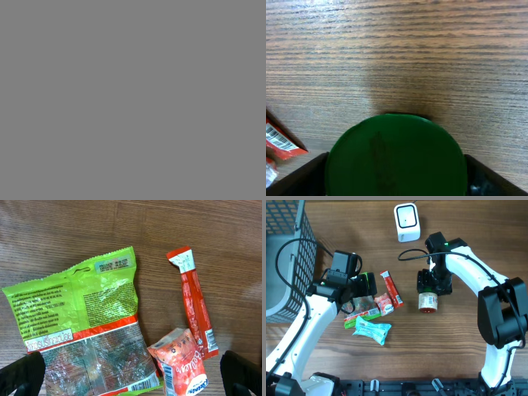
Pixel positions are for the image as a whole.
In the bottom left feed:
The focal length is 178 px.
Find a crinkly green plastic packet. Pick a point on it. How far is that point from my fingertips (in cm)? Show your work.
Where the fingertips would meet: pixel (132, 361), depth ≈ 9.5 cm
Crinkly green plastic packet: pixel (75, 298), depth ≈ 19.2 cm
Forward = object depth - fingertip depth = 19.2 - 9.5 = 9.7 cm
Right of the fingertips ≈ -6.2 cm
Down from the fingertips ≈ -3.4 cm
Total distance = sqrt(forward^2 + right^2 + down^2) = sqrt(9.7^2 + (-6.2)^2 + (-3.4)^2) = 12.0 cm
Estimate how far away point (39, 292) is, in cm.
18.3
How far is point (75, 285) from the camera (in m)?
0.192
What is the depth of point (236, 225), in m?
0.251
